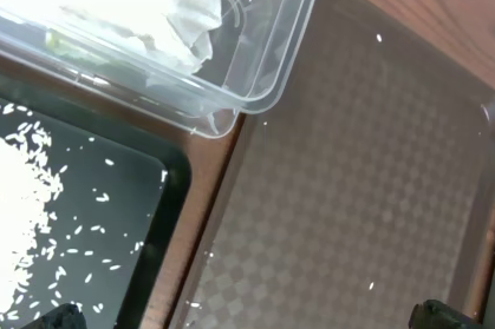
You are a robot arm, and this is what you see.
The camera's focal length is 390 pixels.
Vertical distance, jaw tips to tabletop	21.0cm
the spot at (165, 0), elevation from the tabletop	3.8cm
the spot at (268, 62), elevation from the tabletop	9.4cm
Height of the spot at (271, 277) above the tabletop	0.0cm
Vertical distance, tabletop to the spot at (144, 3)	4.2cm
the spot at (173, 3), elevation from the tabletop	3.4cm
